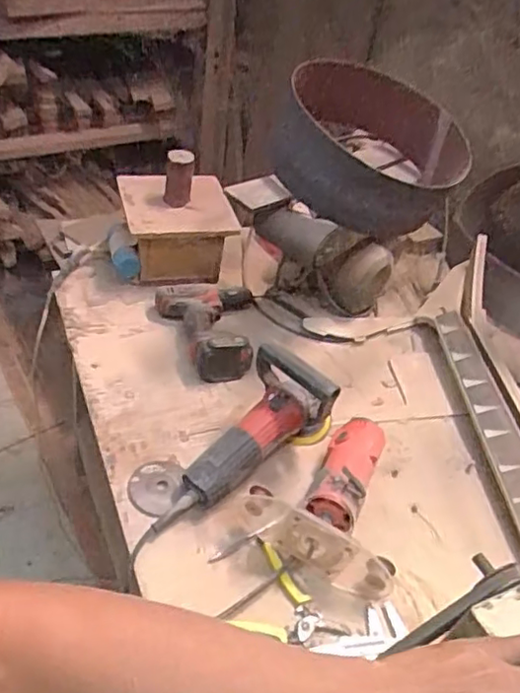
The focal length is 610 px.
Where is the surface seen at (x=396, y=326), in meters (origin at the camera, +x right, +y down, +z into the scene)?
(0.250, -0.034, 1.160)

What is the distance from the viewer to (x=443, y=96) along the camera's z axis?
143.3 centimetres

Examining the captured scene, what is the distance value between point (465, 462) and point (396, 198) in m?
0.405

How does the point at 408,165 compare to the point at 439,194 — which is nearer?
the point at 439,194

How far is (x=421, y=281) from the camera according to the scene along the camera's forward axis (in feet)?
4.336

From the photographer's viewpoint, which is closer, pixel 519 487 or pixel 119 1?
pixel 519 487

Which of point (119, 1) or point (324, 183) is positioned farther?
point (119, 1)

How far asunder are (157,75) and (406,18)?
0.868 meters

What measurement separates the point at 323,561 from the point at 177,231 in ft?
2.011

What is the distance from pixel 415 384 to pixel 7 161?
4.886 ft

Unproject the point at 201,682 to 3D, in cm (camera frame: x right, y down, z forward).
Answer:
(-3.0, 17.6, 30.4)

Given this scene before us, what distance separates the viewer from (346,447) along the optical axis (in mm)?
847

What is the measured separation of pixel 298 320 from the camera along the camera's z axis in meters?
1.118

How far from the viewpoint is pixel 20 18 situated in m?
1.676

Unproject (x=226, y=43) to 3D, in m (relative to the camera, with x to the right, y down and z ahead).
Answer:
(-0.103, -0.882, 1.843)

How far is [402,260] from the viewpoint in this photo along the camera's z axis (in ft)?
4.220

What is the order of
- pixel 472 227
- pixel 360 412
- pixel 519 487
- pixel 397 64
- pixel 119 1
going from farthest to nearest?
1. pixel 119 1
2. pixel 397 64
3. pixel 472 227
4. pixel 360 412
5. pixel 519 487

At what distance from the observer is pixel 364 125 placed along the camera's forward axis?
47.55 inches

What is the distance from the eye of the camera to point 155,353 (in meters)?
1.002

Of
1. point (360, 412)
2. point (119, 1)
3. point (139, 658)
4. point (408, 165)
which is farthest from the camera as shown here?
point (119, 1)

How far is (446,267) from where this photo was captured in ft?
4.018

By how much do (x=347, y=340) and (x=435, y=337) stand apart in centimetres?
16.8

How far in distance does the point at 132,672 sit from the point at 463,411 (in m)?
0.815
